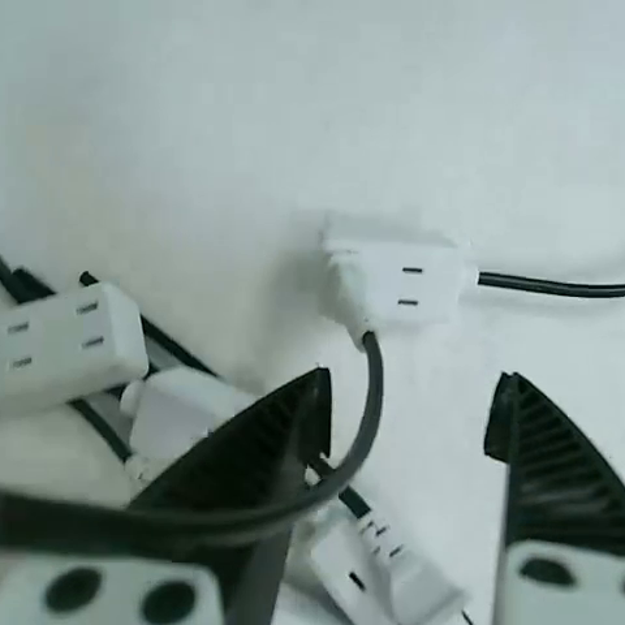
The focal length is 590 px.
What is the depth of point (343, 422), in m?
0.21
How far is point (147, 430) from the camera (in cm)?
18.9
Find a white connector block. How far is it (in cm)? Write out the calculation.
Pixel: (48, 352)
Opposite edges: (33, 303), (63, 402)
Apparent size = √((63 - 33)² + (402 - 303)²) = 103 px
Actual size ≈ 3.2 cm
Depth = focal length · actual size / apparent size = 590 · 3.2 / 103 = 18.3 cm
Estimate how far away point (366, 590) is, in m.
0.18
